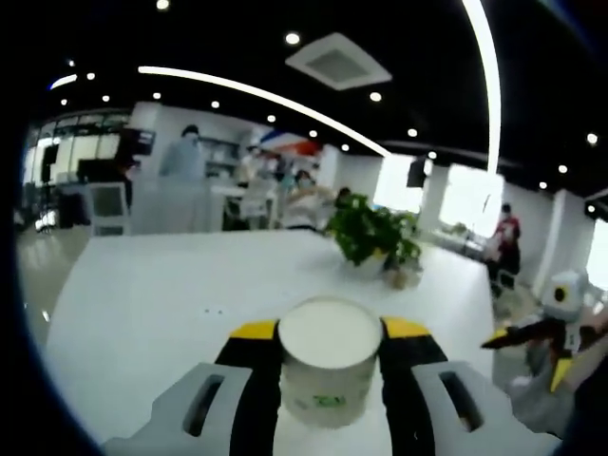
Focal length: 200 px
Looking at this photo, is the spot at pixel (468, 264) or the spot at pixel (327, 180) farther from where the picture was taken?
the spot at pixel (327, 180)
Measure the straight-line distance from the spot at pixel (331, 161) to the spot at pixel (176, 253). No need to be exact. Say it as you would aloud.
six hundred seventeen centimetres
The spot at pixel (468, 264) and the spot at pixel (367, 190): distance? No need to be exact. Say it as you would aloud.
four hundred seventy-five centimetres
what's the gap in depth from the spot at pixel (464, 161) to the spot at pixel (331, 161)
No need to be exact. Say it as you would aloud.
two hundred thirteen centimetres
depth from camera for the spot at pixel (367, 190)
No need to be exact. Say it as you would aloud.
five hundred eighty-two centimetres
